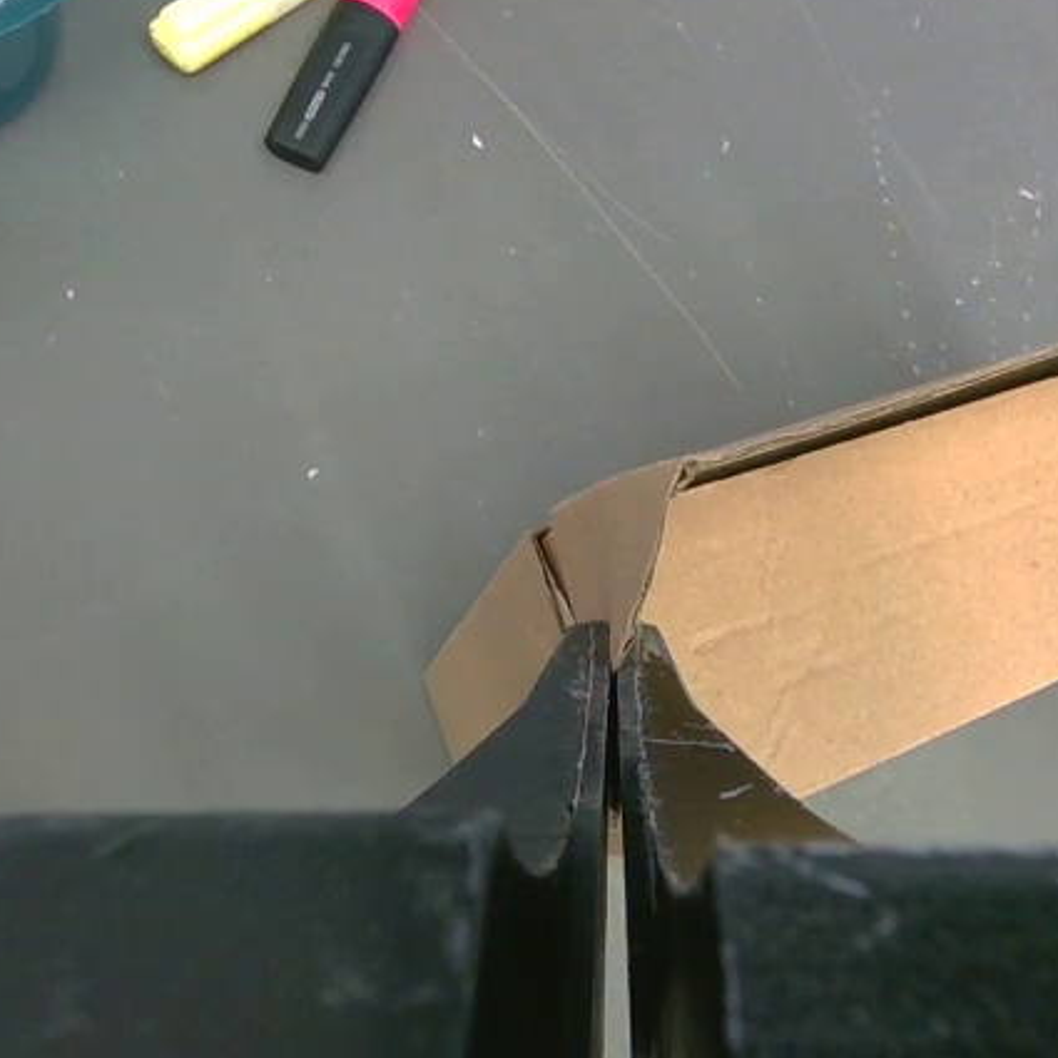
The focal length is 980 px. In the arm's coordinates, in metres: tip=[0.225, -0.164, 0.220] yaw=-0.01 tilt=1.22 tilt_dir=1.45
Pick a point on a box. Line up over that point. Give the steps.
Box: pixel (999, 521)
Spot straight below the gripper: (460, 765)
Gap right in the image: about 0.089 m
Gap up in the image: about 0.035 m
Image right, in the arm's axes = (cos(yaw), sin(yaw)) = (cos(-0.01), sin(-0.01)) = (1.000, -0.010)
Image up, in the arm's axes = (-sin(yaw), cos(yaw)) = (0.010, 1.000)
Move = gap right * image right + gap up * image up = 0.089 * (1.000, -0.010) + 0.035 * (0.010, 1.000) = (0.089, 0.034) m
Goal = tip + move = (0.225, -0.164) + (0.089, 0.034) = (0.314, -0.130) m
Length of the move = sqrt(0.089^2 + 0.034^2) = 0.095 m
Lined up before the move (within 0.02 m)? 0.095 >= 0.02, so no
